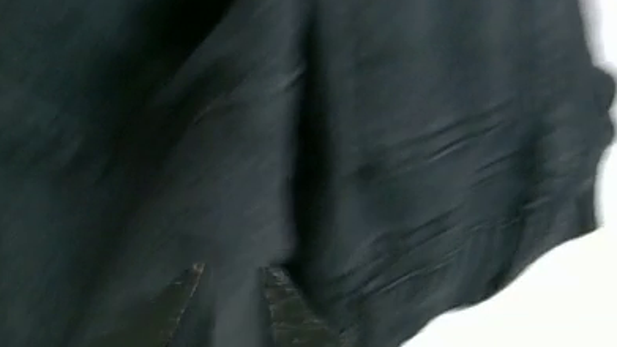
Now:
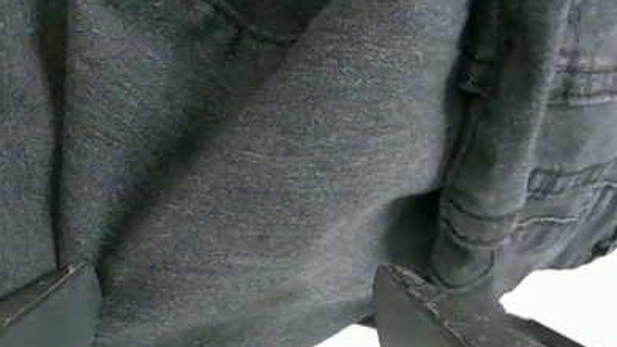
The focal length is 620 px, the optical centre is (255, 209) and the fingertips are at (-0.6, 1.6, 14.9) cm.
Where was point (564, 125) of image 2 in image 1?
[382, 196]
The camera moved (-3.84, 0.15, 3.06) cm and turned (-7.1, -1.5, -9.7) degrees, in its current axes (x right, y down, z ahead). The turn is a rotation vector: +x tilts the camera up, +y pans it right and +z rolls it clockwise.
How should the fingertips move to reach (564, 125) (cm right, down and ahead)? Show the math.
Same point in image 1: (382, 196)
Lens distortion: small
Without the rotation = (382, 196) rotated by (7.1, 1.5, 9.7) degrees = (407, 142)
Shift in x = 407 − 564 = -157 px
Pixels from centre = 407 − 255 = 152 px
Depth = (focal length × move right − pixels from centre × move ahead) / shift = (620 × (-3.84) − 152 × 3.06) / (-157) = (-2380.8 − 465.12) / (-157) = -2845.92 / (-157) = 18.1 cm
Right of the camera = (x − centre x) × depth / focal length = (564 − 255) × 18.1 / 620 = 9.0 cm
Down from the camera = (y − centre y) × depth / focal length = (125 − 209) × 18.1 / 620 = -2.5 cm
From the fingertips = (right, down, depth) − fingertips = (9.0, -2.5, 18.1) − (-0.6, 1.6, 14.9) = (9.6, -4.1, 3.2) cm
Between the fingers? no
